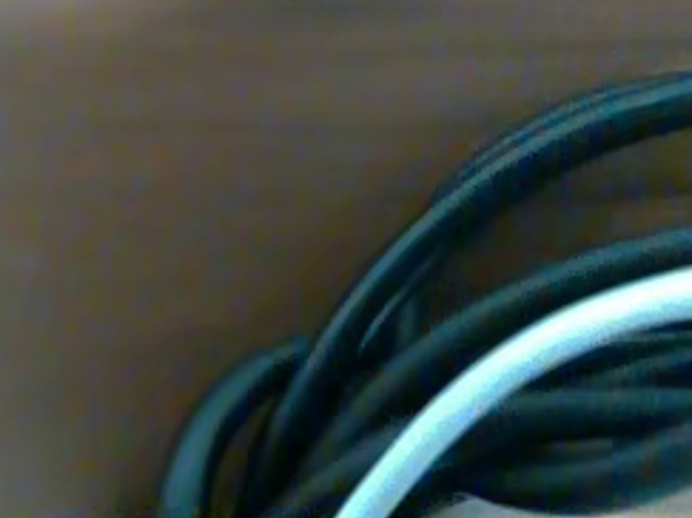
Report the depth value at pixel (115, 493). Report lengths in centimeters. Just the number.
9.4

Report the depth value at pixel (98, 186). Report lengths in centimeters. Just the number.
8.8

Report the depth value at pixel (109, 354). Report lengths in centimeters. Just the number.
9.1

Report the depth value at pixel (394, 479). Report lengths in centimeters. Just the number.
7.6

Report the depth value at pixel (588, 340). Report lengths in centimeters. Just the number.
7.7

Report the depth value at pixel (479, 146). Report lengths in centimeters. Just the number.
9.5

